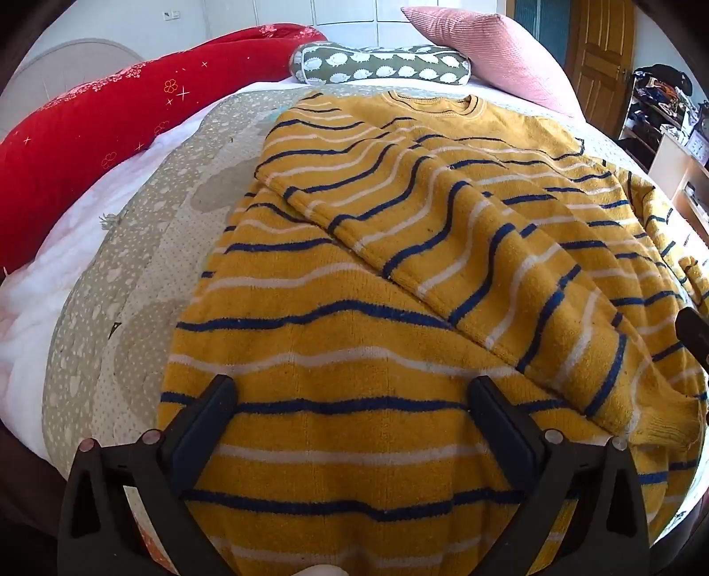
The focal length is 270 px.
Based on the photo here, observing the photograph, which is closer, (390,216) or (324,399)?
(324,399)

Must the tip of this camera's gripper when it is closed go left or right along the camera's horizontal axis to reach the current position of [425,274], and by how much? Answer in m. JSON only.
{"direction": "right", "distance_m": 0.037}

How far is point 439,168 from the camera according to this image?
0.155 m

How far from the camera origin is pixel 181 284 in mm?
152

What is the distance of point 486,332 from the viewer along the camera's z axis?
0.113 m

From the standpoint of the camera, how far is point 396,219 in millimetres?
162

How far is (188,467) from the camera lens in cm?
6.0

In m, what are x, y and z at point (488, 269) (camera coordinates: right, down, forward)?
(0.067, -0.014, 0.122)

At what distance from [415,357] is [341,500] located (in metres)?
0.058

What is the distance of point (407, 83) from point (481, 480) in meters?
0.616

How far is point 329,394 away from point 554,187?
0.822 feet

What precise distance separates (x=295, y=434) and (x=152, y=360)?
9.5 centimetres

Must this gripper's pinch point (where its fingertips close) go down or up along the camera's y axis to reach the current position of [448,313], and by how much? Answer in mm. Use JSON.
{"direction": "up", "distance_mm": 27}

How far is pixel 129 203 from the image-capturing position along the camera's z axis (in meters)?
0.220

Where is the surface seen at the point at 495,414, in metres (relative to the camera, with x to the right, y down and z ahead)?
(0.048, 0.039, 0.076)

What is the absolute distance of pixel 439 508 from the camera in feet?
0.215

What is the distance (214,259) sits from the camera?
15.3 cm

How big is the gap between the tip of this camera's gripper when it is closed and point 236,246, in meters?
0.088

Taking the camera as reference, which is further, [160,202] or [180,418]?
[160,202]

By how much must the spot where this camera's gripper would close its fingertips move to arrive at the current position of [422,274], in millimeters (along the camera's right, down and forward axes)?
(35, -46, 3)

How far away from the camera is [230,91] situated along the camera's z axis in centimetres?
44.5

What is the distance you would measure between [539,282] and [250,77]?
72.1 cm

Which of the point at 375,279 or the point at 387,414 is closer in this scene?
the point at 387,414

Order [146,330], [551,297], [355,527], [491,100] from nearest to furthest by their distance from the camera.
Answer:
[355,527], [551,297], [146,330], [491,100]

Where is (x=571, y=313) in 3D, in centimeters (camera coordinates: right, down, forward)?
(8.9, 0.6, 8.4)

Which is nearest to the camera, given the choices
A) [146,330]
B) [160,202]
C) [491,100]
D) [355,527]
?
[355,527]

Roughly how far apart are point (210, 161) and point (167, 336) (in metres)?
0.228
